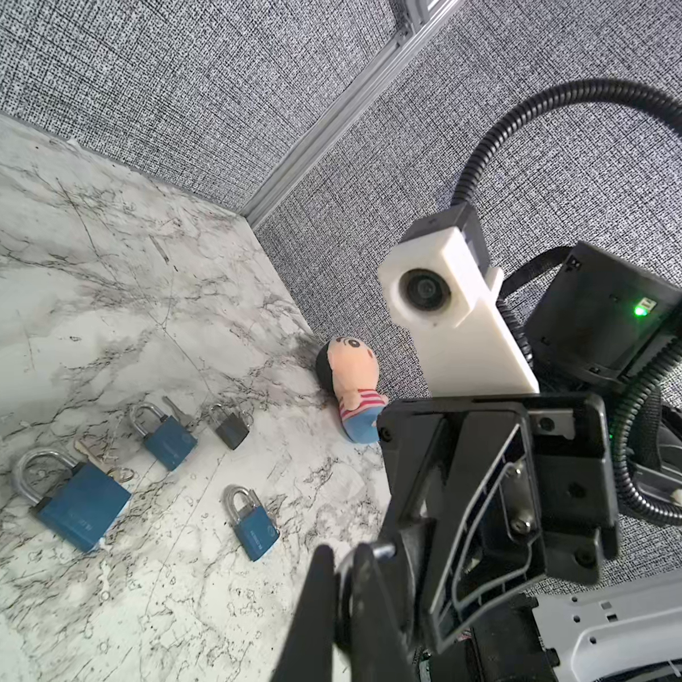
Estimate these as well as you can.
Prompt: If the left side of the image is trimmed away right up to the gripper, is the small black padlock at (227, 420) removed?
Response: Yes

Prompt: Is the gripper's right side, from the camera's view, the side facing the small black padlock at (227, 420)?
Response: No

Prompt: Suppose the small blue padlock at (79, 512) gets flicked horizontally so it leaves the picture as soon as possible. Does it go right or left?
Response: Left

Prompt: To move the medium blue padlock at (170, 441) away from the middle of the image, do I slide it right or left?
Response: Left

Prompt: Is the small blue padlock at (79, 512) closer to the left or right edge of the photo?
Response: Left

